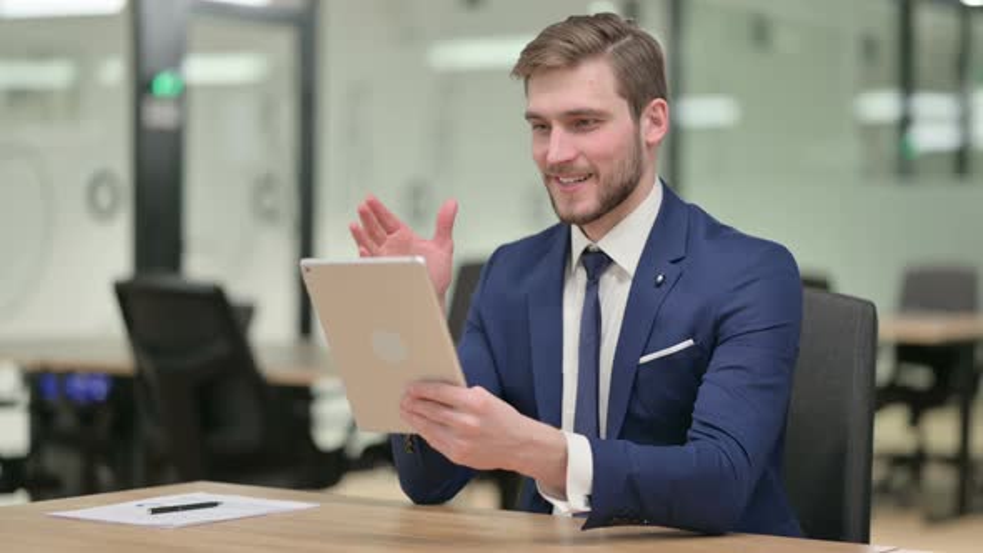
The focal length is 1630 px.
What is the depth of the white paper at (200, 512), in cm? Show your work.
Edge pixels: (52, 515), (317, 505)
Actual size across the line of sight ≈ 35.3 cm
Size in pixels = √((317 - 52)² + (515 - 505)²) = 265 px
Depth = focal length · actual size / size in pixels = 1630 · 35.3 / 265 = 217.1 cm
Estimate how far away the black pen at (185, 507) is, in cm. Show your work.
Edge pixels: (149, 511), (221, 504)
Actual size across the line of sight ≈ 9.6 cm
Size in pixels = √((221 - 149)² + (511 - 504)²) = 72 px
Depth = focal length · actual size / size in pixels = 1630 · 9.6 / 72 = 217.3 cm
